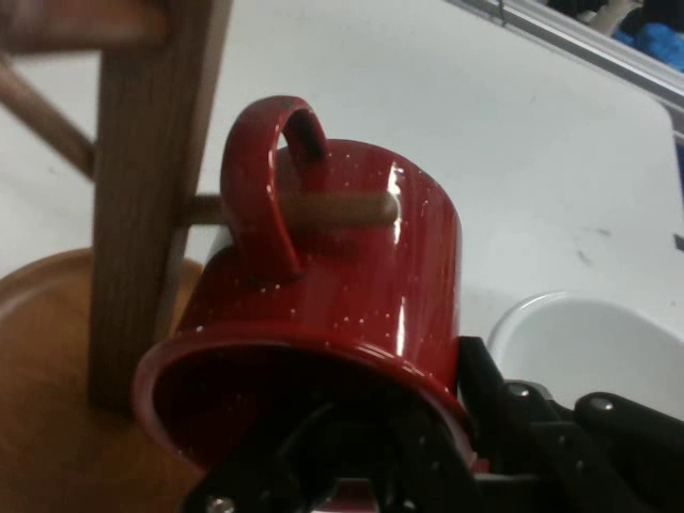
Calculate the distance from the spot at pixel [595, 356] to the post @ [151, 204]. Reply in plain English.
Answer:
That's roughly 265 millimetres.
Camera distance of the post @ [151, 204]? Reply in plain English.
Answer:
Its depth is about 167 millimetres.
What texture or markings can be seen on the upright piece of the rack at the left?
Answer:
It has a brown wood grain running along its length.
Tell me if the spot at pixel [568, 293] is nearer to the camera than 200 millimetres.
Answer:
No
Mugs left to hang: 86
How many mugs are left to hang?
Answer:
86 mugs
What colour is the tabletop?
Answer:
White
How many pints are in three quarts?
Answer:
6 pints
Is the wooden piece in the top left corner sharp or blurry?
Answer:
Blurry
